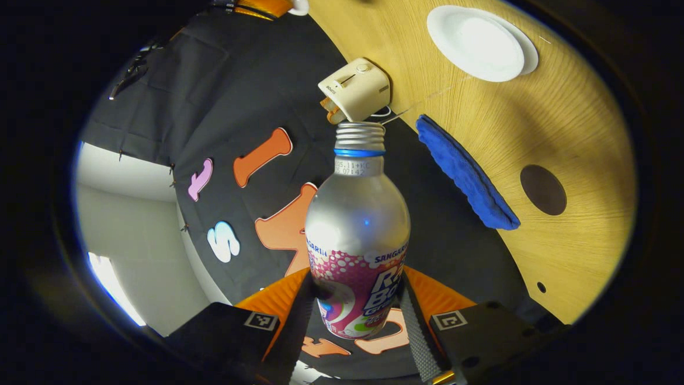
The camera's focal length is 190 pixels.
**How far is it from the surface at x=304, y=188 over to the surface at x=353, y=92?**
~37.3 centimeters

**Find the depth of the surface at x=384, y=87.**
That's 41.0 centimeters.

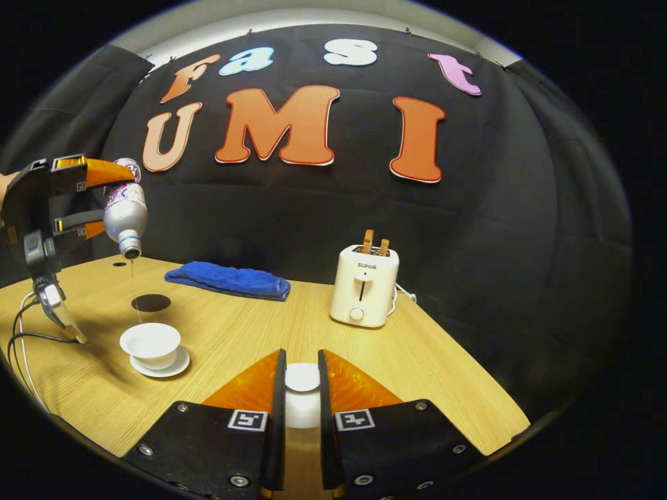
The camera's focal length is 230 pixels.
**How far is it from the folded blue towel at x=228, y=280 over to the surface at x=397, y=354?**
~44.8 centimeters

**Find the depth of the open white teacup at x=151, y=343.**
That's 18.6 centimeters.

